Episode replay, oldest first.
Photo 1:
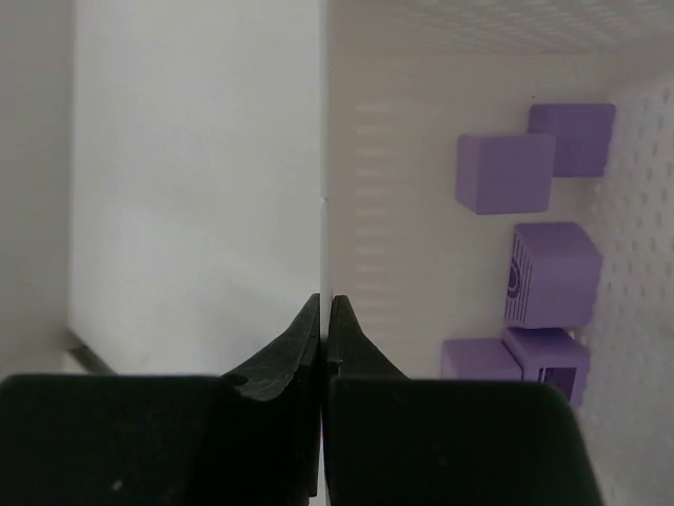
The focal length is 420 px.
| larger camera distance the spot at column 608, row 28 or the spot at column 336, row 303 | The spot at column 608, row 28 |
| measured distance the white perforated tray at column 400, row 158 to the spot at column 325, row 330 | 11.7 cm |
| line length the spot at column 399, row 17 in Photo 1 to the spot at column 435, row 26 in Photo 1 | 1.7 cm |
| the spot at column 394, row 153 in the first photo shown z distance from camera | 19.8 cm |
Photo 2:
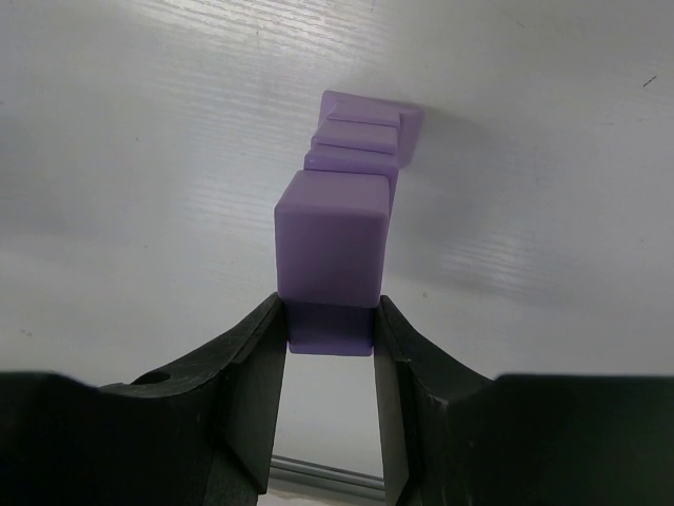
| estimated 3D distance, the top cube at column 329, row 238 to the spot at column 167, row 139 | 16.1 cm |
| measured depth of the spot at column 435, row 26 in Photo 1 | 17.1 cm |
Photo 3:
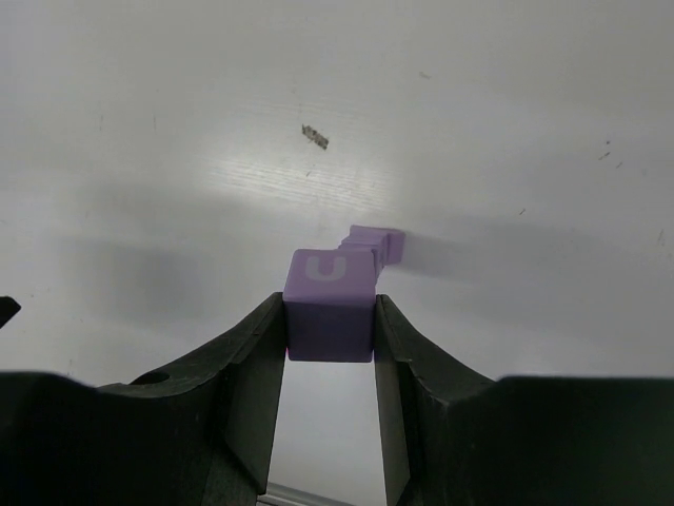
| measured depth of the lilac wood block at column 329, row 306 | 13.4 cm |
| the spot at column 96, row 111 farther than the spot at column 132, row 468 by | 39.3 cm |
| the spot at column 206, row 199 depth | 43.1 cm |
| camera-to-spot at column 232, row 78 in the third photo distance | 40.6 cm |
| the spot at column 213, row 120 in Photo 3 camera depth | 41.6 cm |
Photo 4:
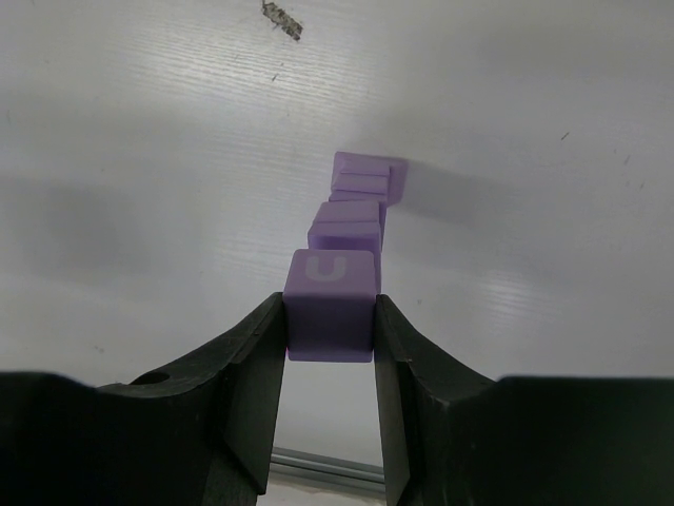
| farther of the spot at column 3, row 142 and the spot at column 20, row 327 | The spot at column 20, row 327 |
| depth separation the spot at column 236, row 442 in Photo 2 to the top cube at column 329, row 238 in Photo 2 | 4.1 cm |
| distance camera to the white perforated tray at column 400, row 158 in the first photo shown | 19.9 cm |
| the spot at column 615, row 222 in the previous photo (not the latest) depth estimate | 36.0 cm |
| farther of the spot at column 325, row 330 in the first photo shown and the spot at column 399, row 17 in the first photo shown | The spot at column 399, row 17 in the first photo shown |
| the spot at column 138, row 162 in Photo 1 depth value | 50.7 cm |
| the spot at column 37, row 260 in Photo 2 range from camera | 28.2 cm |
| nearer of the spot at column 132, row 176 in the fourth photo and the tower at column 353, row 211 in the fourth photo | The tower at column 353, row 211 in the fourth photo |
